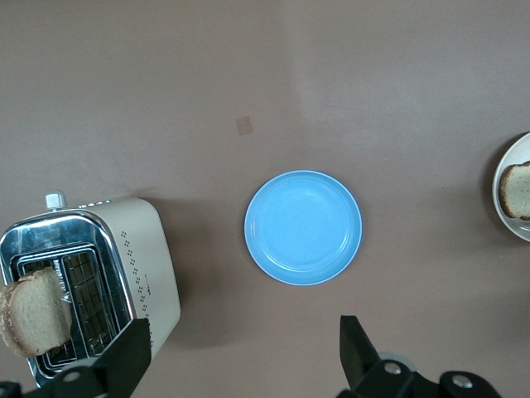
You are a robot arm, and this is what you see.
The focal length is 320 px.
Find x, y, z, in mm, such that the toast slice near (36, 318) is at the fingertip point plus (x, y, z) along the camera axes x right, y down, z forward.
-271, 79, 222
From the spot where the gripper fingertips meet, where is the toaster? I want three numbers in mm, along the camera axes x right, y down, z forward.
-190, -5, 230
